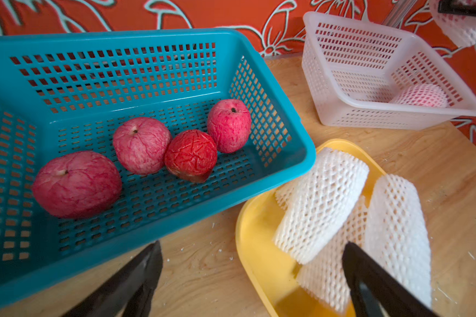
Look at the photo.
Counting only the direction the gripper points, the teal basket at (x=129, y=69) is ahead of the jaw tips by 9.1 inches.
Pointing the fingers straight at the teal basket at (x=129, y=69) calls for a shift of 7.2 inches to the left and 2.5 inches up.
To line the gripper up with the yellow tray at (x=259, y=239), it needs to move 0.4 inches to the right.
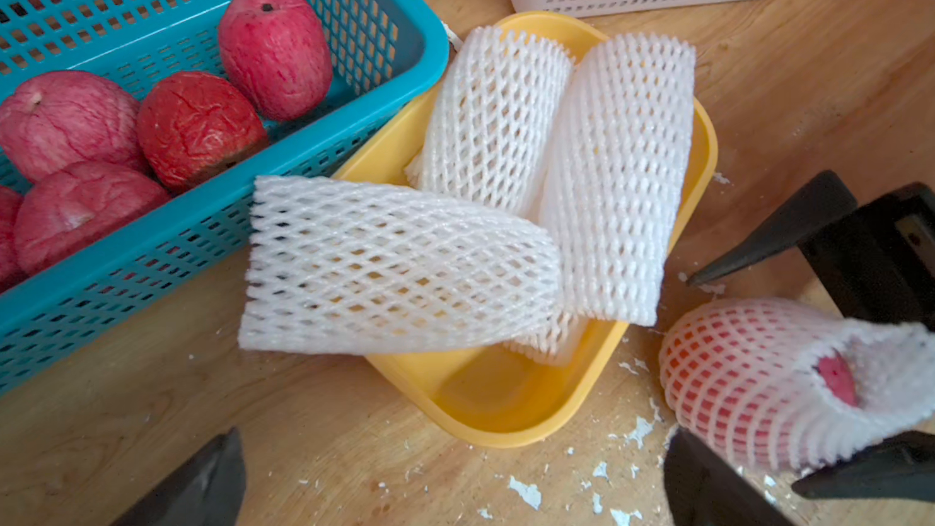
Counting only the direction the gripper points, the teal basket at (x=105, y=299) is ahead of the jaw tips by 4.1 inches.
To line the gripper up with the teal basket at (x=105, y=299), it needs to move 6.8 inches to the left.
